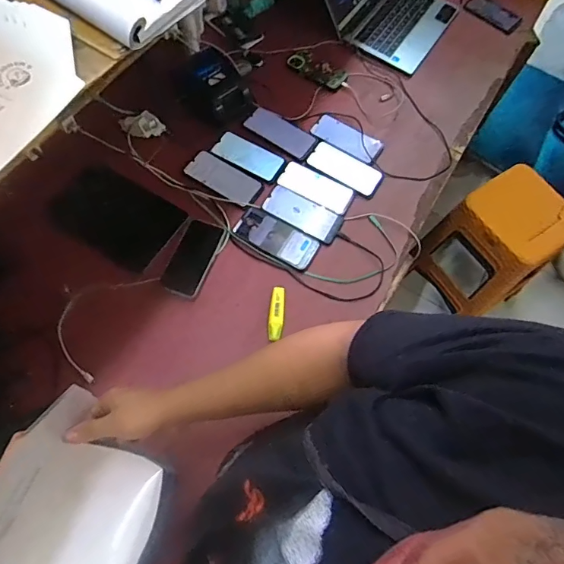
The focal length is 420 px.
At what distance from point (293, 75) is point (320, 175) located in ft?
1.049

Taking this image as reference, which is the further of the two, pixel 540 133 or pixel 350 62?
pixel 540 133

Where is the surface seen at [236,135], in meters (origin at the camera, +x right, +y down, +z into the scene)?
(-0.102, -0.331, 0.959)

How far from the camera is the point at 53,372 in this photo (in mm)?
743

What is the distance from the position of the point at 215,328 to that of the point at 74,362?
0.252 metres

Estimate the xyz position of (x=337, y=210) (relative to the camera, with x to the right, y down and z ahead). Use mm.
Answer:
(119, -153, 912)

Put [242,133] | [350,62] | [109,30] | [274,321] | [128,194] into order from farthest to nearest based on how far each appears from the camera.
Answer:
[350,62] > [242,133] > [128,194] > [274,321] > [109,30]

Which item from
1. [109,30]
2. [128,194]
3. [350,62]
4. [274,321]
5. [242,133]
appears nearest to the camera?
[109,30]

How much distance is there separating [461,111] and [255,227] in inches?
24.66

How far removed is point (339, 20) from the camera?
1122 millimetres

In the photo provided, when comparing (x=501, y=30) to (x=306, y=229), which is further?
(x=501, y=30)

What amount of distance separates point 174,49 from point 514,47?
921mm

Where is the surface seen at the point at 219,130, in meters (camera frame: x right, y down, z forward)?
(-0.143, -0.345, 0.963)

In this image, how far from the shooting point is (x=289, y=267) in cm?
84.0

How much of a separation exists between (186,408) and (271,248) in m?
0.437

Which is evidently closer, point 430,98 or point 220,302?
point 220,302

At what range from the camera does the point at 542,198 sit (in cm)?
126.5

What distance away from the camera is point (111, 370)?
74.9cm

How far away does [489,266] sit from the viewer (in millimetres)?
1334

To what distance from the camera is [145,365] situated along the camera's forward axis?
75.6 centimetres

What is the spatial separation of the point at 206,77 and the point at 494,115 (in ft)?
5.494

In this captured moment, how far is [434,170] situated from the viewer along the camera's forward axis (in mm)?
965

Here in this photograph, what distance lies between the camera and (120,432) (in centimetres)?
47.1
